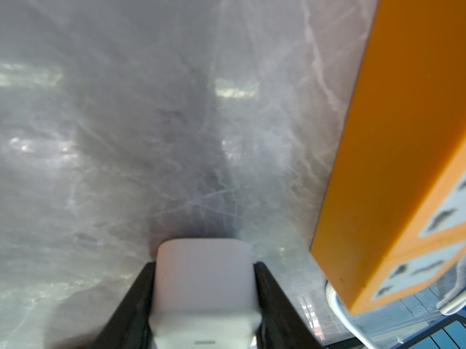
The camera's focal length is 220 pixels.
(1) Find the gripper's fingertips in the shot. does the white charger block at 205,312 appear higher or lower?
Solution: lower
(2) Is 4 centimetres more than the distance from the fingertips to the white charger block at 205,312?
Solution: yes
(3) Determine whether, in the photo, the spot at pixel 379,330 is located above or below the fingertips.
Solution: below
